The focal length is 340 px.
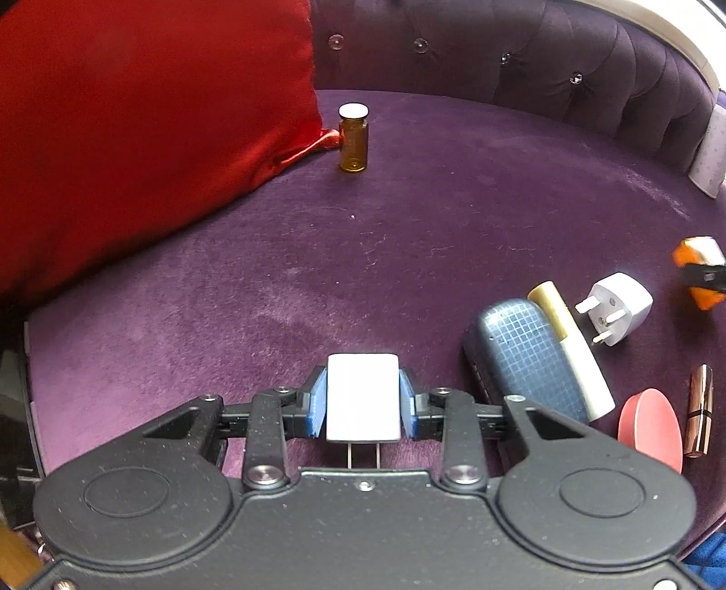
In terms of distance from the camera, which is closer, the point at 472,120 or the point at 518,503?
the point at 518,503

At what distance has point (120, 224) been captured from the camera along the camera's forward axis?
7.06 inches

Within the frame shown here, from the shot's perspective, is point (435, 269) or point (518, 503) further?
point (435, 269)

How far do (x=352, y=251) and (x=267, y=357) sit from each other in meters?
0.082

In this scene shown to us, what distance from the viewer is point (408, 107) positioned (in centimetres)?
30.3

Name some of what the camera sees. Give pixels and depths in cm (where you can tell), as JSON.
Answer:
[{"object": "purple sofa seat", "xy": [408, 236], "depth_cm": 21.6}, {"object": "red cushion", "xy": [136, 127], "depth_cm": 14.9}, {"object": "rose-gold lipstick", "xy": [699, 408]}, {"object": "blue checked case", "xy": [522, 358], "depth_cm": 15.0}, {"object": "white three-pin plug", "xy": [617, 309], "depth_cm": 16.6}, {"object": "pink round compact", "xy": [651, 429]}]

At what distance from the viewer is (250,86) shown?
0.614 feet

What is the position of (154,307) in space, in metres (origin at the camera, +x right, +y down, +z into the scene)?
(-0.134, 0.005, 0.183)

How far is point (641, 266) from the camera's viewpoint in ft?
0.716

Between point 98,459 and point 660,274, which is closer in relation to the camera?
point 98,459

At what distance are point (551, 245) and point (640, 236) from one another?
122 mm

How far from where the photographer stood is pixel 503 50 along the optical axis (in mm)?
287

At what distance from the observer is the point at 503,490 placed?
0.176 ft

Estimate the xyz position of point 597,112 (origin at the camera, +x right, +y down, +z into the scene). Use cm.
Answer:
(30.0, -24.5, 32.0)

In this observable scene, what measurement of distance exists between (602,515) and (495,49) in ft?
1.370

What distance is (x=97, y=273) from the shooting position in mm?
190

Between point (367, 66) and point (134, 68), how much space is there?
0.270 m

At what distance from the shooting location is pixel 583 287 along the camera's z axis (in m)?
0.204
